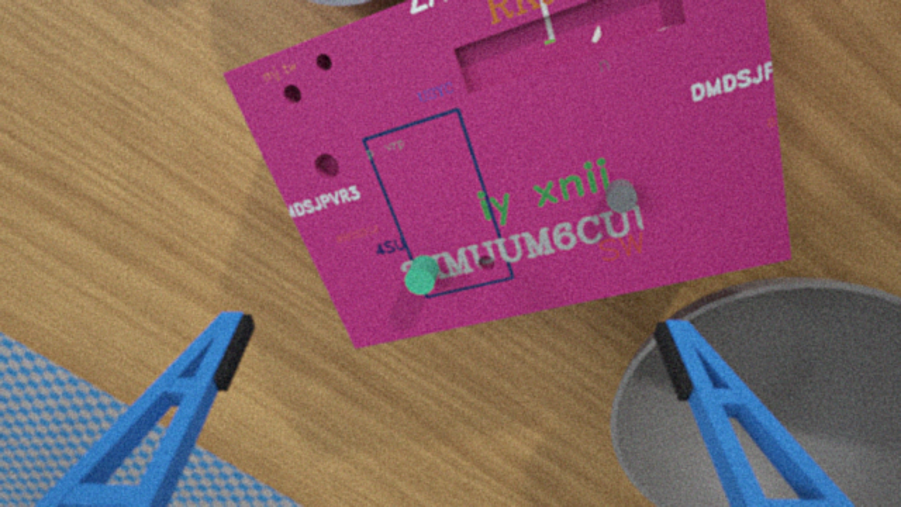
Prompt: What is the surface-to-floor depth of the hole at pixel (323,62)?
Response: 0.01 m

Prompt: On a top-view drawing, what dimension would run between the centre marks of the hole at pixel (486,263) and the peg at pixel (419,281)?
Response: 0.03 m

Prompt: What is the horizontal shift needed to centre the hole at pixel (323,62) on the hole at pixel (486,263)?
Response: 0.11 m

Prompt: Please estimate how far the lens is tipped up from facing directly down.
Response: 27°

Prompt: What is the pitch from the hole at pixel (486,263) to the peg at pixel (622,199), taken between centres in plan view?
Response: 0.06 m

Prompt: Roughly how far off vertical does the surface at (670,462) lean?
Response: 35°

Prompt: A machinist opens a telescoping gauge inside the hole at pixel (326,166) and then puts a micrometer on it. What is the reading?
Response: 0.01 m

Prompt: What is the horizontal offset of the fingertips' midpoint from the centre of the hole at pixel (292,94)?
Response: 0.09 m

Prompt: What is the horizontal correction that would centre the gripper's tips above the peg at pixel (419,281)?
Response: 0.06 m

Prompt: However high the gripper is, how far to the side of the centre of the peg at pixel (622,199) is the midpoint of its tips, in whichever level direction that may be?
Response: 0.05 m

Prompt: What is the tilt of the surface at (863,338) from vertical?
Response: 46°

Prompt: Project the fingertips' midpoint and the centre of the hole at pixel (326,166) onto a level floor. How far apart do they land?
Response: 0.07 m

